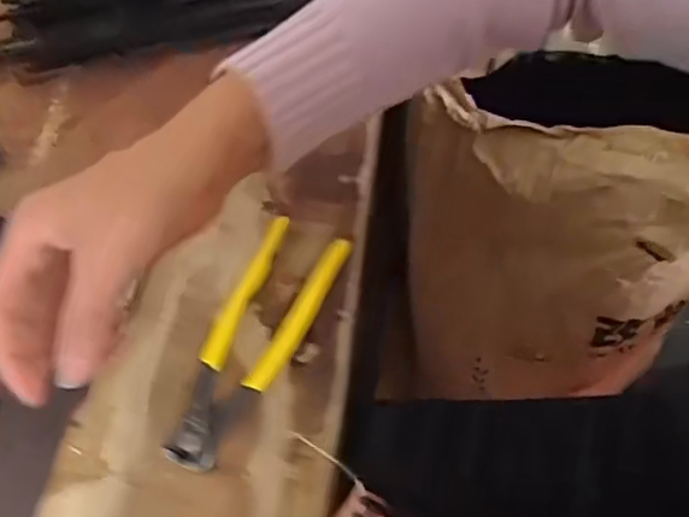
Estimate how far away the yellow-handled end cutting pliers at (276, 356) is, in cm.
41.2
